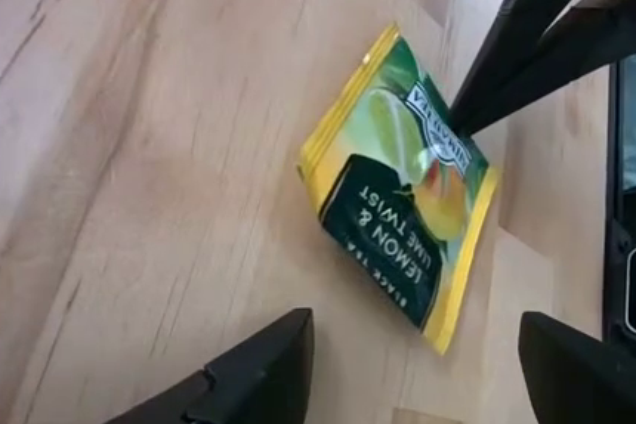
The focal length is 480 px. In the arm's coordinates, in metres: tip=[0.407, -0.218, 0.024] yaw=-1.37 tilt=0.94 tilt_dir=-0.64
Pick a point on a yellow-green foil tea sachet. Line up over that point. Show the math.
Yellow-green foil tea sachet: at (398, 176)
Where the gripper would land: (380, 337)
Offset right in the picture: about -0.002 m
Offset up in the picture: about 0.040 m
Picture right, in the arm's axes = (cos(yaw), sin(yaw)) = (cos(-1.37), sin(-1.37)) = (0.199, -0.980)
Picture up, in the arm's axes = (-sin(yaw), cos(yaw)) = (0.980, 0.199)
Move = offset right * picture right + offset up * picture up = -0.002 * (0.199, -0.980) + 0.040 * (0.980, 0.199) = (0.039, 0.010) m
Target = tip + move = (0.407, -0.218) + (0.039, 0.010) = (0.446, -0.208) m
Distance to move = sqrt(0.039^2 + 0.010^2) = 0.040 m
Lined up before the move (within 0.02 m)? 0.040 >= 0.02, so no
